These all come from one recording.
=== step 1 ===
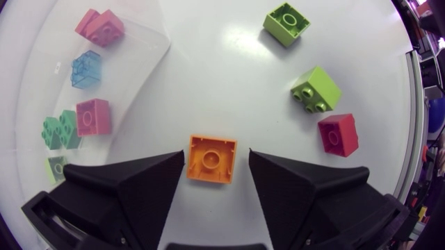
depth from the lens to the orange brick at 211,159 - 4 in.
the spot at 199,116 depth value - 5 in.
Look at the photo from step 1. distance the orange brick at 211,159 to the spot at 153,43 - 5 in.
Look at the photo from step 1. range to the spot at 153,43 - 5 in.
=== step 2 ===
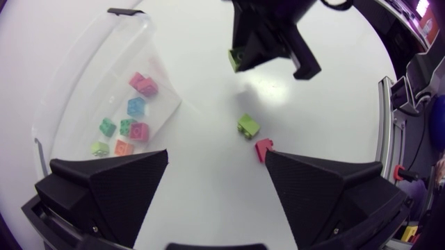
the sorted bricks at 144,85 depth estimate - 7 in.
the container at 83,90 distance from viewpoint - 9 in.
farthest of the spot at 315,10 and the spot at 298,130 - The spot at 315,10.
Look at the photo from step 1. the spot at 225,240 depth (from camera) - 5 in.
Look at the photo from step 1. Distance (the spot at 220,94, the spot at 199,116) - 1 in.
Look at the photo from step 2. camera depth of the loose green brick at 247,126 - 9 in.
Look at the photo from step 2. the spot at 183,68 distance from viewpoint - 13 in.
